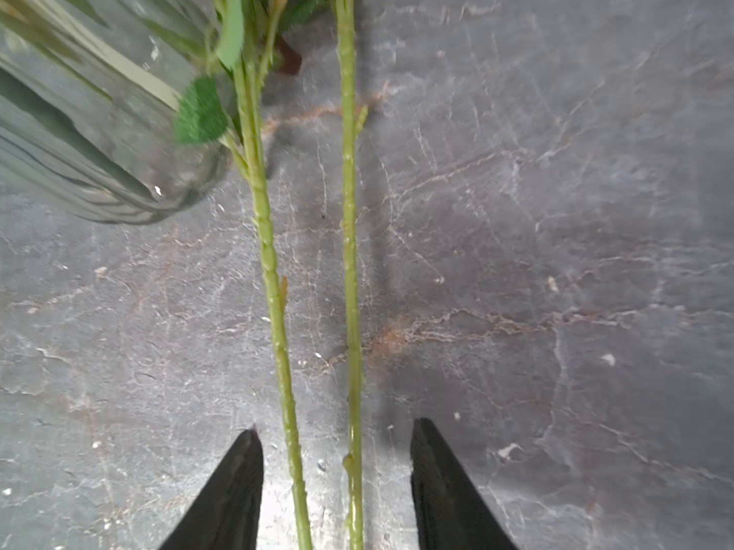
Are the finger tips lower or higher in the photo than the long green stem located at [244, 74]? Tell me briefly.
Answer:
In the photo, the finger tips appear lower than the long green stem located at [244, 74].
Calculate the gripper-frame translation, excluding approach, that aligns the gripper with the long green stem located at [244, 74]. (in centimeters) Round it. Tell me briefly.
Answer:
Roughly 3 centimeters to the left and 9 centimeters up.
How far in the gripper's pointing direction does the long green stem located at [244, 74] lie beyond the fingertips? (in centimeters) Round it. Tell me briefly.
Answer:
8 centimeters from the fingertips.
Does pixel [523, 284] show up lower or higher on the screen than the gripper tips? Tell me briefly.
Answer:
In the photo, pixel [523, 284] appears higher than the gripper tips.
